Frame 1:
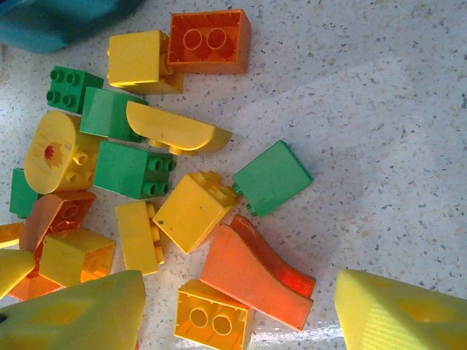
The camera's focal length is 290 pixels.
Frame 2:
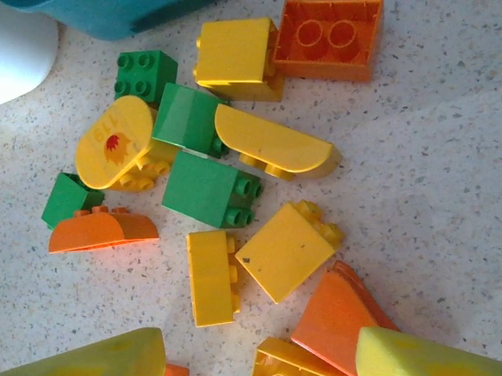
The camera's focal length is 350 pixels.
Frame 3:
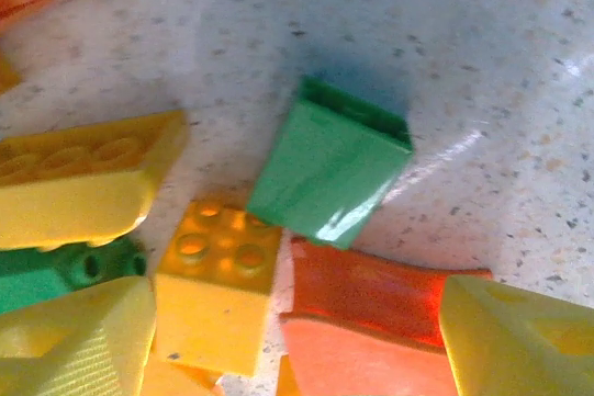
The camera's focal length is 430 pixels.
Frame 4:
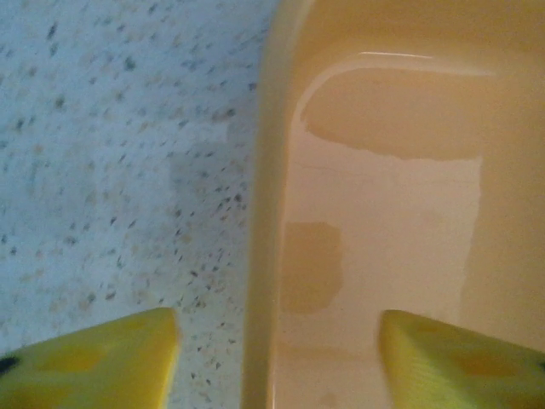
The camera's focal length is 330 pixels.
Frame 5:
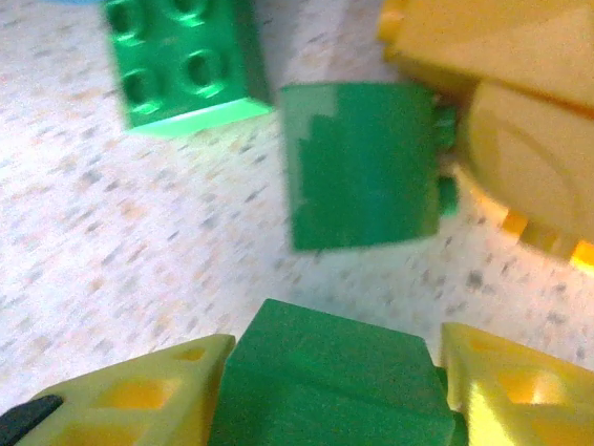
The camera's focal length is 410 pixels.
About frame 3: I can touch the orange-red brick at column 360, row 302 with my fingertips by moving 1.9 centimetres right, 2.6 centimetres down and 2.2 centimetres forward.
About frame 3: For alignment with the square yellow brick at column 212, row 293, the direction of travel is left.
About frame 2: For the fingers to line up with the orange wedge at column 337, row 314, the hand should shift 3.5 centimetres right.
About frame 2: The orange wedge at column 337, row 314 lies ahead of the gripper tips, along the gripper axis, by 4.9 centimetres.
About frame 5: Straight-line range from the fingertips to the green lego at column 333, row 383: 2.1 centimetres.
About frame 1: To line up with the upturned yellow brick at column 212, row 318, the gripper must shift left.
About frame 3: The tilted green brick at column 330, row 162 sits 3.3 centimetres from the gripper's fingertips.
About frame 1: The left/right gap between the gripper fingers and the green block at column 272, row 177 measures 2.1 centimetres right.
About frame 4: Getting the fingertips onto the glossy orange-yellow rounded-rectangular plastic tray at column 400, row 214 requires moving 5.1 centimetres right, 0.7 centimetres up and 5.3 centimetres forward.
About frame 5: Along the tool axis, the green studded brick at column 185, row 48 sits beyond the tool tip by 2.8 centimetres.
